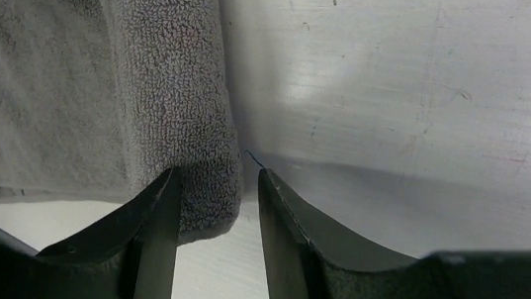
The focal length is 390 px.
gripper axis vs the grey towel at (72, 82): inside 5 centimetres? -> No
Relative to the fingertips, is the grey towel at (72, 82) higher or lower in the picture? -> Higher
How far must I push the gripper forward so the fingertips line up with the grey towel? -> 7.3 centimetres
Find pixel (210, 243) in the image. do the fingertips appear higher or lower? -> Higher
